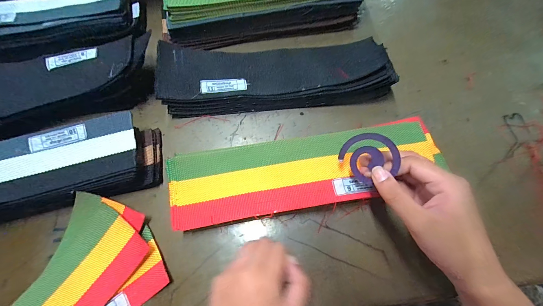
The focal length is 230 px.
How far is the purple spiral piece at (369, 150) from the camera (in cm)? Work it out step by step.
Endpoints: (338, 159), (401, 159)
Real size ≈ 6.2 cm
Apparent size = 401 − 338 = 63 px
Distance = focal length × real size ÷ apparent size = 230 × 6.2 ÷ 63 = 22.6 cm
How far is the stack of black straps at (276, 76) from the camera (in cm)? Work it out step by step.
Endpoints: (155, 81), (399, 76)
Real size ≈ 33.5 cm
Apparent size = √((399 − 155)² + (81 − 76)²) = 244 px
Distance = focal length × real size ÷ apparent size = 230 × 33.5 ÷ 244 = 31.6 cm
